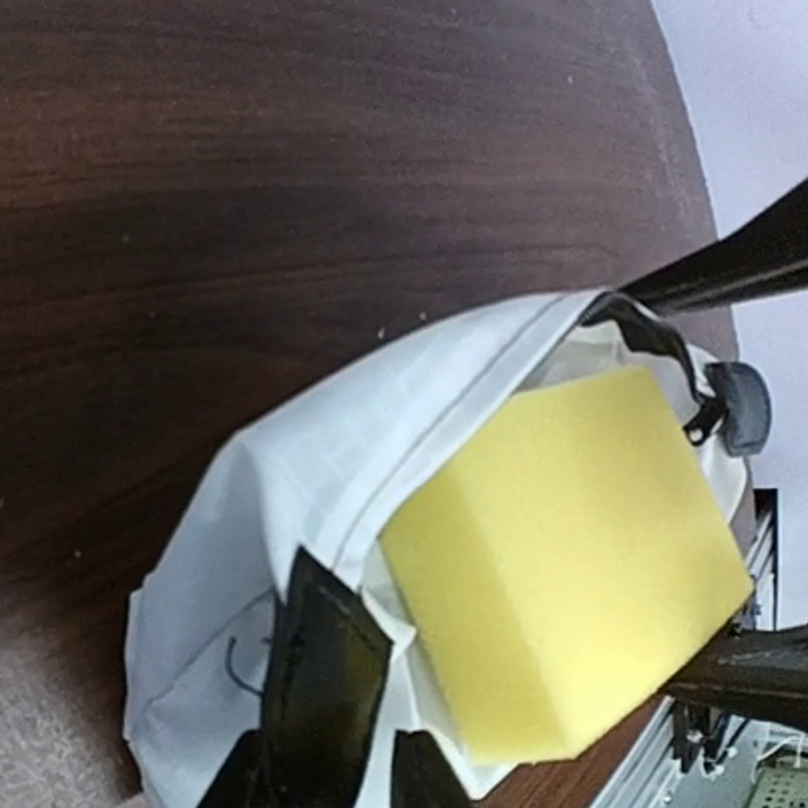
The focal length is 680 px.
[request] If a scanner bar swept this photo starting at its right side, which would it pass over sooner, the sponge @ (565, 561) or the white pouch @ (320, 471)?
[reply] the sponge
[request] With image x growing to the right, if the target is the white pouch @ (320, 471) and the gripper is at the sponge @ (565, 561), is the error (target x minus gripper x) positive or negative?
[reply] negative
